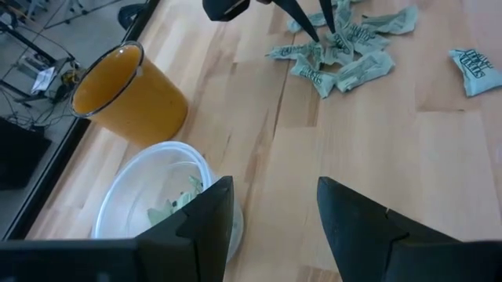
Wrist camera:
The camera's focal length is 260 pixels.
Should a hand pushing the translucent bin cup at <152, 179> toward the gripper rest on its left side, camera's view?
yes

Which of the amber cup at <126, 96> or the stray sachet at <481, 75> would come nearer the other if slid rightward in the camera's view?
the amber cup

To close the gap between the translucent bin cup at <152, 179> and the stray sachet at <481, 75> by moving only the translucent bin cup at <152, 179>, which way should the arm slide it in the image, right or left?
right

